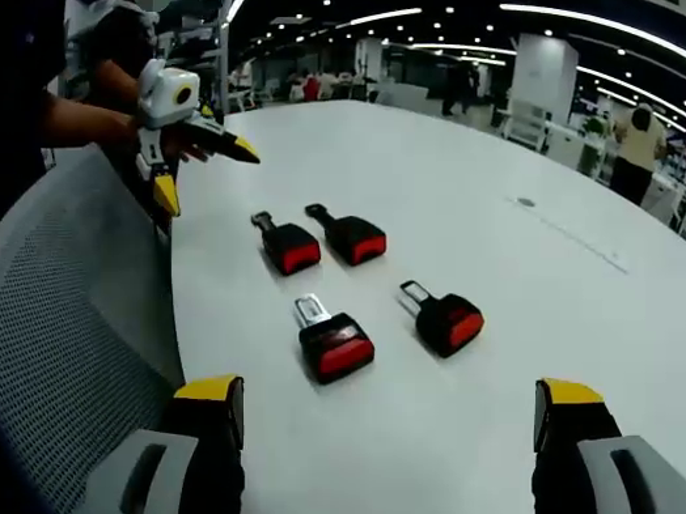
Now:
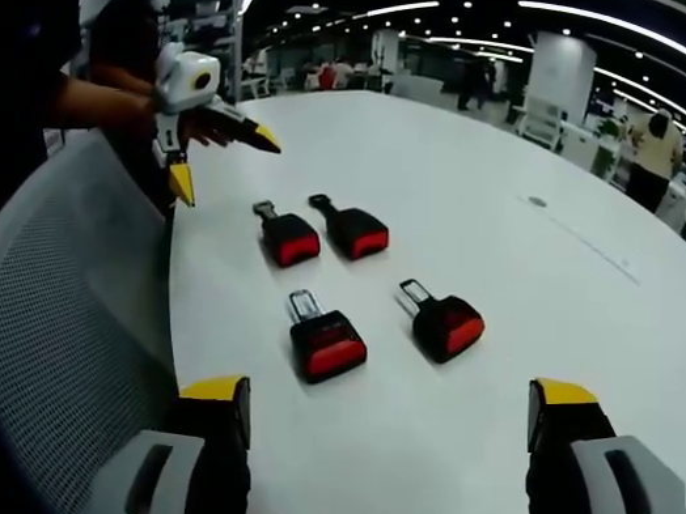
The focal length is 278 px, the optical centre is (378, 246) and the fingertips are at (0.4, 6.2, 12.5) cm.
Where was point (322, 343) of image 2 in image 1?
[331, 344]
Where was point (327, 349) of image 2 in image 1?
[336, 350]
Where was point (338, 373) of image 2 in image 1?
[348, 373]
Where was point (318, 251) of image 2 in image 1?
[319, 258]
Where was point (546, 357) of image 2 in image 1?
[544, 350]
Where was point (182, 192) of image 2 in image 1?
[168, 203]
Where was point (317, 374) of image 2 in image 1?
[328, 375]
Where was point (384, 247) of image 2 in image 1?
[382, 252]
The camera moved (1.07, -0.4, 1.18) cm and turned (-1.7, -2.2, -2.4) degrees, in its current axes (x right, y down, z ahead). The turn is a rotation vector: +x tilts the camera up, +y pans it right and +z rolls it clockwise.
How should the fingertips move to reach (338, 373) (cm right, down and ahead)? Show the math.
In image 1: (348, 373)
Lens distortion: small
Corrected for the turn = (348, 373) rotated by (1.7, 2.2, 2.4) degrees = (354, 362)
Shift in x = 354 − 338 = 16 px
Pixels from centre = 354 − 378 = -24 px
Depth = (focal length × move right − pixels from centre × move ahead) ÷ shift = (278 × 1.07 − (-24) × 1.18) ÷ 16 = (297.46 − (-28.32)) ÷ 16 = 325.78 ÷ 16 = 20.4 cm
Right of the camera ≈ -3.2 cm
Down from the camera ≈ 10.1 cm
Offset = (right, down, depth) − fingertips = (-3.2, 10.1, 20.4) − (0.4, 6.2, 12.5) = (-3.6, 3.9, 7.9) cm
If I closed now, would that point be between the fingertips? no
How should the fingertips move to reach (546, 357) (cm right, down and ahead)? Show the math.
In image 1: (544, 350)
Lens distortion: too large to triangulate
Depth by eye ≈ 22.5 cm
Right of the camera ≈ 16.8 cm
Down from the camera ≈ 11.2 cm
Offset = (right, down, depth) − fingertips = (16.8, 11.2, 22.5) − (0.4, 6.2, 12.5) = (16.4, 5.0, 10.0) cm
If I closed now, would that point be between the fingertips? no
